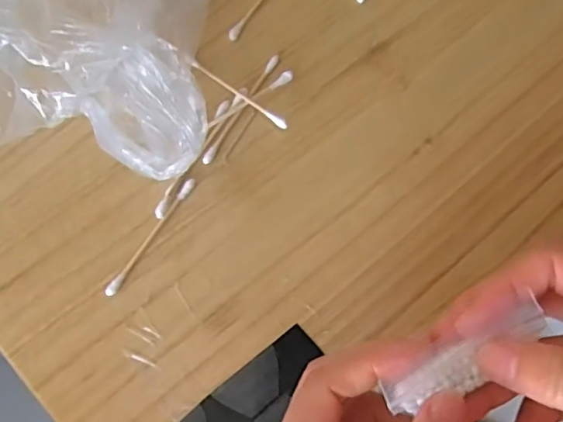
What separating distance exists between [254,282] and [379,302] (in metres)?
0.065

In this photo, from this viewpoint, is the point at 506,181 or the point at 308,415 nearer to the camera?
the point at 308,415

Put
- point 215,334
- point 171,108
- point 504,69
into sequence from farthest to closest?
1. point 504,69
2. point 215,334
3. point 171,108

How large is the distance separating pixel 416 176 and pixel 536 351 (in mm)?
125

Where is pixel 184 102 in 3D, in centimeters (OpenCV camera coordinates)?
(-3.7, -4.1, 21.1)

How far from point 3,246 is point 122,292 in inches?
2.71

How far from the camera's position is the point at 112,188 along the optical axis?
0.974ft

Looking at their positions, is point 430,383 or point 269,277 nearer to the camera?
point 430,383

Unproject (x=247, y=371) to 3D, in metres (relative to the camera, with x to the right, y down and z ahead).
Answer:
(-0.017, 0.081, 0.280)

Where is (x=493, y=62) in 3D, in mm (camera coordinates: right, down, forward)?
(119, -84, 314)

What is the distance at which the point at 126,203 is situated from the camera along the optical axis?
0.296m

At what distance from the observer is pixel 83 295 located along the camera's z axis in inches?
11.27

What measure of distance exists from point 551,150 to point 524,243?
0.054 m

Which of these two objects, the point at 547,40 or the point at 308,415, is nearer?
the point at 308,415

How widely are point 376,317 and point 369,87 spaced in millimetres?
125

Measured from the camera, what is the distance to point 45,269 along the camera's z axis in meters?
0.290

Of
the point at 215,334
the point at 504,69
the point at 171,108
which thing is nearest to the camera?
the point at 171,108

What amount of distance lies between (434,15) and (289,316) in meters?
0.189

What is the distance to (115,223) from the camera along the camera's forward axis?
29.3cm

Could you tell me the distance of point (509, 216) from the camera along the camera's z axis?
0.966 ft

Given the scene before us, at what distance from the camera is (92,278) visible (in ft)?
0.945

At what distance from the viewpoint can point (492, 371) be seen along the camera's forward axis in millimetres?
203

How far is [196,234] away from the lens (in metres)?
0.293
